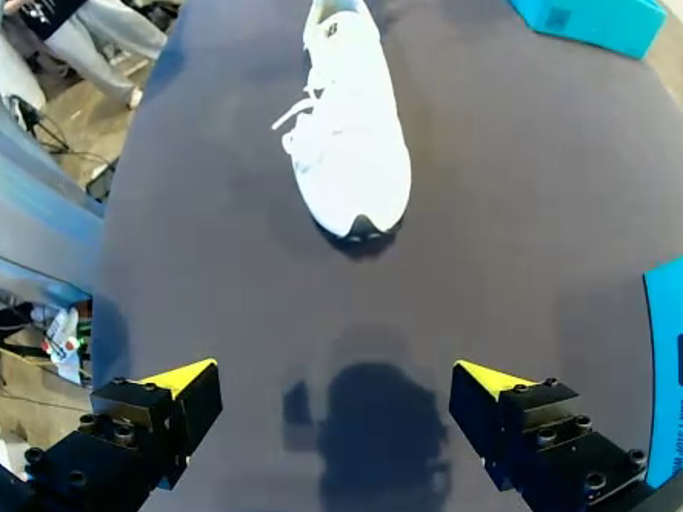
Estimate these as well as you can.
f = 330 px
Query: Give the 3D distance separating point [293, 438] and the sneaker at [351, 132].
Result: Roughly 261 millimetres
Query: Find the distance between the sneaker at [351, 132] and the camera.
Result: Roughly 238 millimetres
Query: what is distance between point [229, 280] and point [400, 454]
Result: Roughly 222 millimetres
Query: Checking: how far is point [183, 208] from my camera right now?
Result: Roughly 325 millimetres
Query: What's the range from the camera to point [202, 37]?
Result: Roughly 425 millimetres
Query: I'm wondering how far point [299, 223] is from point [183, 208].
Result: Roughly 137 millimetres
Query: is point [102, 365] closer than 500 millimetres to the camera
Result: Yes
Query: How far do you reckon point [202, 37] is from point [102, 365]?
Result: Roughly 523 millimetres
